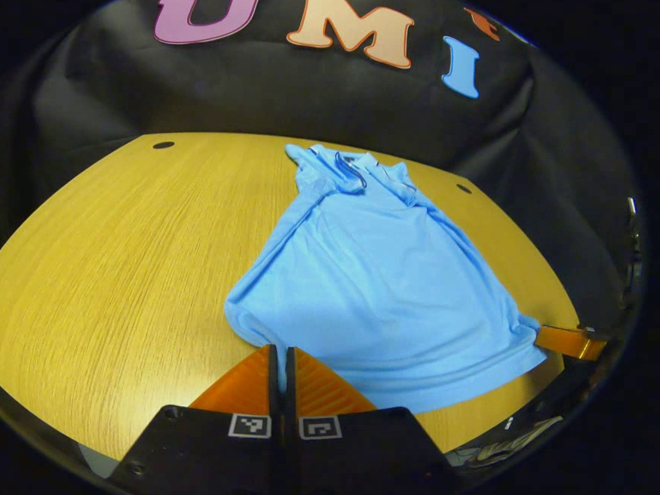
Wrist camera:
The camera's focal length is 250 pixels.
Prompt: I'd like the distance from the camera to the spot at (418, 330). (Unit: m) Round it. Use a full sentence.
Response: From where the picture was taken, the spot at (418, 330) is about 0.21 m away.

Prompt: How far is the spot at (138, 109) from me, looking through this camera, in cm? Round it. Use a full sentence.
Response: In camera coordinates, the spot at (138, 109) has a depth of 39 cm.

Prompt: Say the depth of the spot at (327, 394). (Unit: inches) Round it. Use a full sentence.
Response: The spot at (327, 394) sits 4 in from the camera.

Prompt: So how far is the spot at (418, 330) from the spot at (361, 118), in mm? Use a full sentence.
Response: The vector from the spot at (418, 330) to the spot at (361, 118) has a length of 605 mm.

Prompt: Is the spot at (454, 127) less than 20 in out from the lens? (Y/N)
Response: N

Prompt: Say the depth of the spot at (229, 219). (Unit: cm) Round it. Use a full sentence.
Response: Along the camera's viewing axis, the spot at (229, 219) is 27 cm out.

